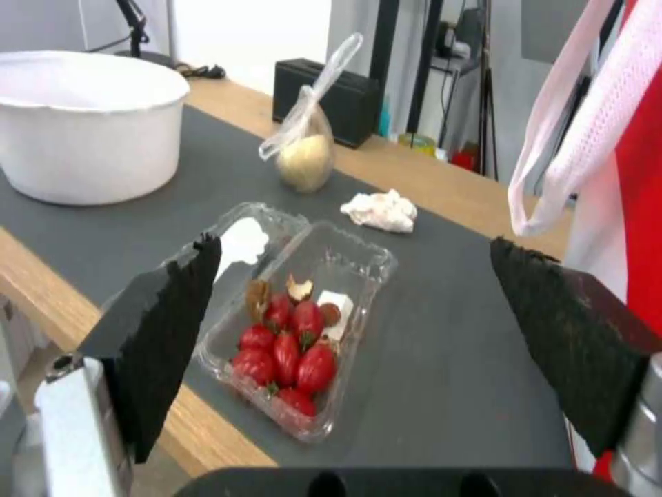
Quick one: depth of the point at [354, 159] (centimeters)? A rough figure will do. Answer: roughly 67 centimeters
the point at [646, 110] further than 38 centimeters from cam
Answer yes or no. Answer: no
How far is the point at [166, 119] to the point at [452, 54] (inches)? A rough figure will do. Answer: roughly 72 inches
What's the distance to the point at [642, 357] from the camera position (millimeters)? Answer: roughly 72 millimeters
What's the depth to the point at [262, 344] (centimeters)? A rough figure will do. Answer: roughly 26 centimeters
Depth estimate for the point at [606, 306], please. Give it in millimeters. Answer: roughly 87 millimeters
